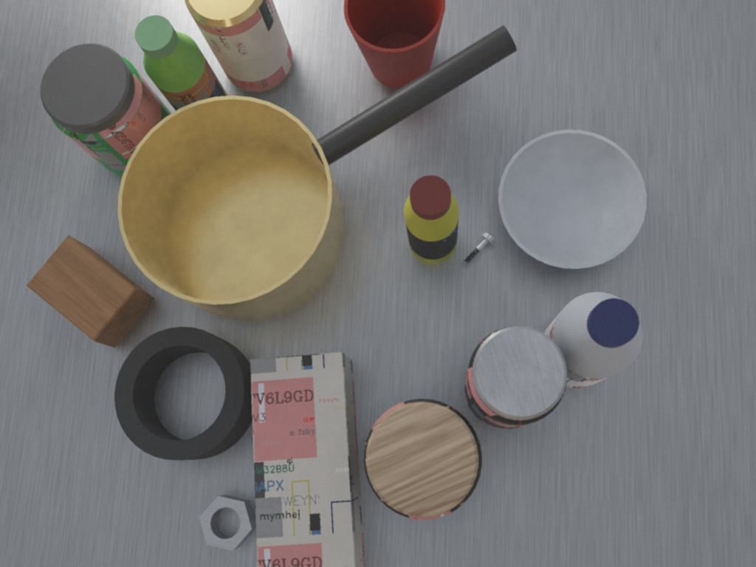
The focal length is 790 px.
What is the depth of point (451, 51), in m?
0.723
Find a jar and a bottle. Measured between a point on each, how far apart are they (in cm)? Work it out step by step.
Jar: pixel (422, 459), depth: about 53.7 cm
Bottle: pixel (176, 63), depth: about 62.4 cm
Difference in the image plane: about 35.1 cm
Depth difference = 62.4 - 53.7 = 8.7 cm
Straight-line distance = sqrt(difference in the image plane^2 + depth difference^2) = sqrt(35.1^2 + 8.7^2) = 36.2 cm
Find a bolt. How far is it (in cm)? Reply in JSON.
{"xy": [480, 246], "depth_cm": 67.4}
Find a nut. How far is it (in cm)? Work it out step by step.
Location: (212, 526)
Opposite edges: (222, 547), (233, 497)
Size in pixels = sqrt((233 - 222)^2 + (547 - 497)^2) = 51 px
True size: about 4.0 cm
Distance from the camera = focal length * true size / size in pixels = 790 * 4.0 / 51 = 62.0 cm
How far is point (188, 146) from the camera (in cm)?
67.9
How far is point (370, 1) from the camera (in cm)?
67.7
